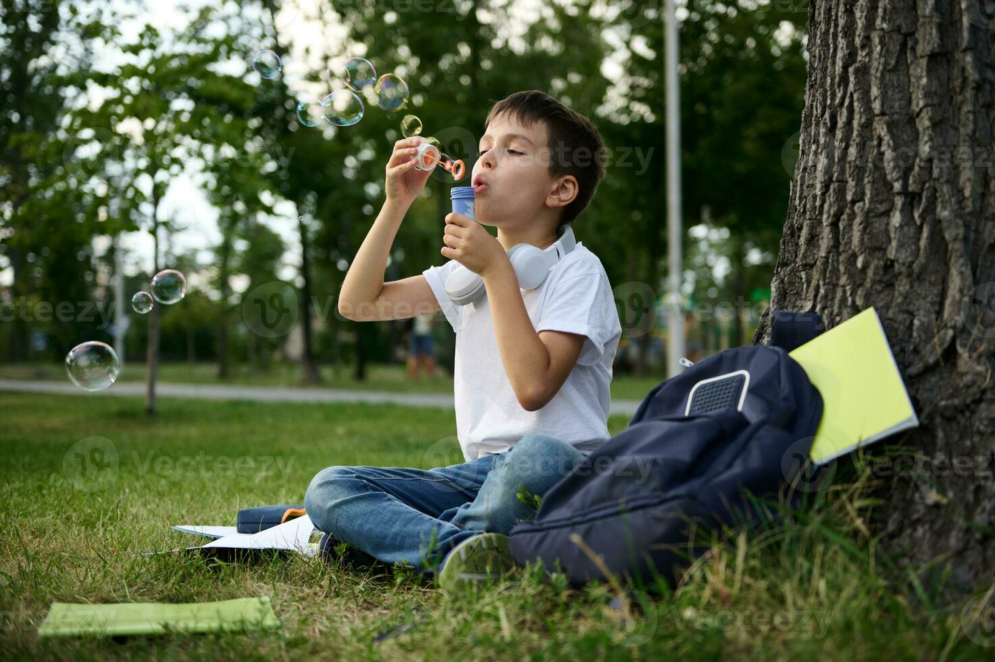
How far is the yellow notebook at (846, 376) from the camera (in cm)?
210.5
